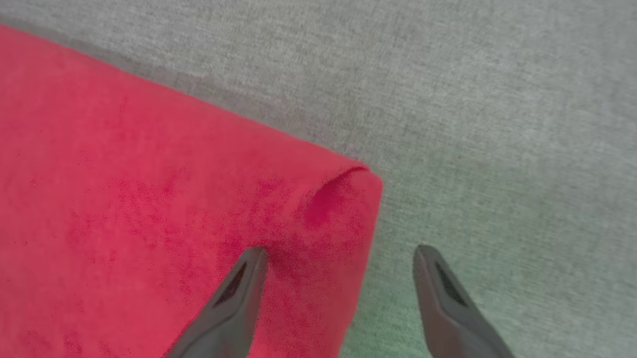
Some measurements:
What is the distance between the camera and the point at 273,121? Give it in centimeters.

It's 14.4 centimeters away.

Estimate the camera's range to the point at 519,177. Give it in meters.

0.141 meters.

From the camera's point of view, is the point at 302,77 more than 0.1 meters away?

yes

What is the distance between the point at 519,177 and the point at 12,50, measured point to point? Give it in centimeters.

approx 20.1 centimeters

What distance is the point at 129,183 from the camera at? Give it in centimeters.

12.9 centimeters.

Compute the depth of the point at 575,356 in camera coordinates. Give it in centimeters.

13.3 centimeters.

